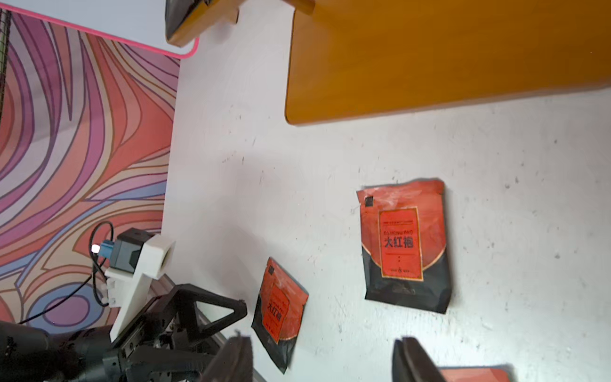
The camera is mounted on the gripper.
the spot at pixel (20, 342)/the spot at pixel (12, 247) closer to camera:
The spot at pixel (20, 342).
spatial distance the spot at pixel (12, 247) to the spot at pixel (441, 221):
29.4 inches.
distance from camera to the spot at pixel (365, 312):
10.9 inches.
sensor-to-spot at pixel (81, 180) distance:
26.2 inches.
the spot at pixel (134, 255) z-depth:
12.4 inches.
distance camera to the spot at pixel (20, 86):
23.4 inches.
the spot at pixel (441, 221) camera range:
8.7 inches.
